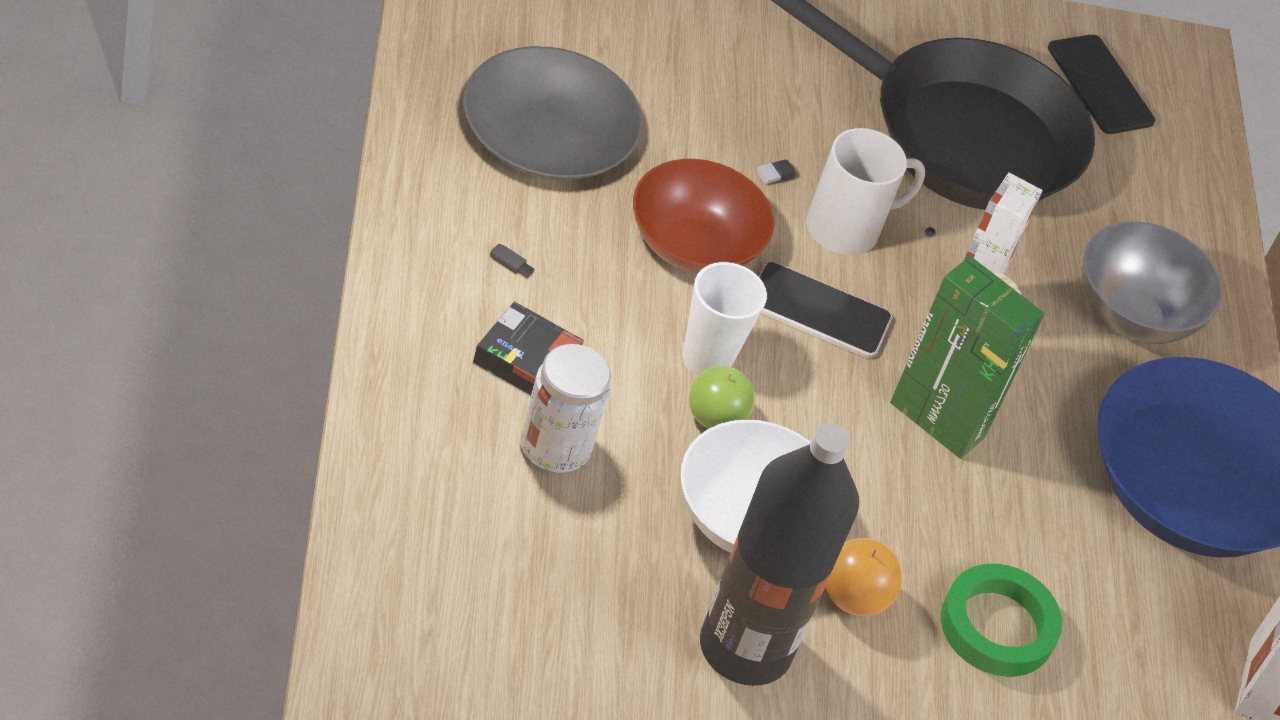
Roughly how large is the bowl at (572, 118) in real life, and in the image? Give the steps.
Actual size ≈ 18.7 cm
Edges: (464, 91), (640, 135)
Size in pixels = √((640 - 464)² + (135 - 91)²) = 181 px
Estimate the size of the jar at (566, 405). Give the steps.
Actual size ≈ 12.5 cm
Edges: (547, 469), (584, 346)
Size in pixels = √((584 - 547)² + (469 - 346)²) = 128 px
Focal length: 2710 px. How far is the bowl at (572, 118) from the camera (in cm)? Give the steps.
Distance from the camera = focal length · actual size / size in pixels = 2710 · 18.7 / 181 = 280.0 cm
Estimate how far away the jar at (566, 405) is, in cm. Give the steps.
Distance from the camera = focal length · actual size / size in pixels = 2710 · 12.5 / 128 = 264.6 cm
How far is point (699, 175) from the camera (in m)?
2.785
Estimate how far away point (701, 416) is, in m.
2.588
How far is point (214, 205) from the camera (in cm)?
386.9
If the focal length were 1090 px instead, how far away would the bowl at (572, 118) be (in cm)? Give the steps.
Distance from the camera = focal length · actual size / size in pixels = 1090 · 18.7 / 181 = 112.6 cm
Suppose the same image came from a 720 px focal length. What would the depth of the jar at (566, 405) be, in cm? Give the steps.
Distance from the camera = focal length · actual size / size in pixels = 720 · 12.5 / 128 = 70.3 cm
